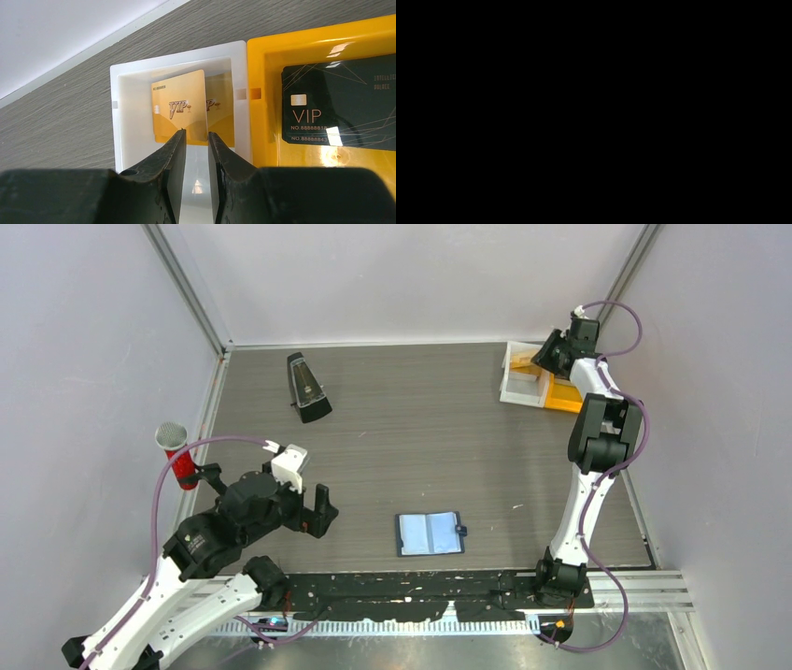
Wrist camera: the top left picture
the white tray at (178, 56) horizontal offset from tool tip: 1.3 cm to the left
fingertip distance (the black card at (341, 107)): 10.9 cm
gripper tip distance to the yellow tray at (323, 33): 10.2 cm
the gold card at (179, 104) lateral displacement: 1.3 cm to the left
